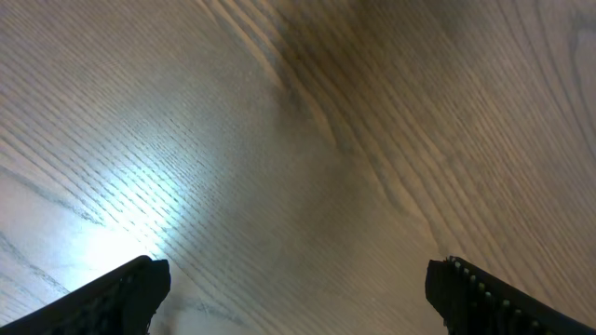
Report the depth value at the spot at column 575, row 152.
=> 322mm
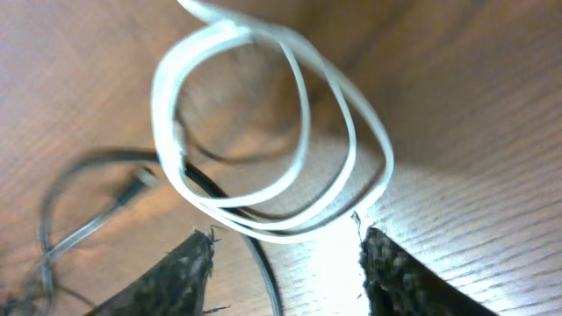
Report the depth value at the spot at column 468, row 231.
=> 116mm
